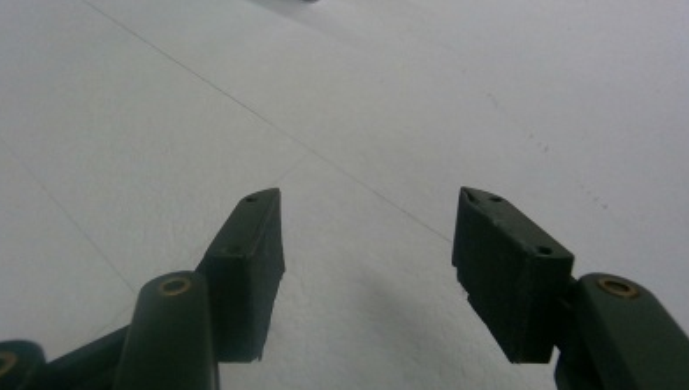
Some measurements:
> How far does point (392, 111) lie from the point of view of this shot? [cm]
19.2 centimeters
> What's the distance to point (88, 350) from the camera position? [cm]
6.1 centimeters
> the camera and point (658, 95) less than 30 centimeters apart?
yep
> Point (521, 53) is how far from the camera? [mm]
219 millimeters
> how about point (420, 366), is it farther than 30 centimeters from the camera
nope
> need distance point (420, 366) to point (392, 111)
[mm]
119 millimeters
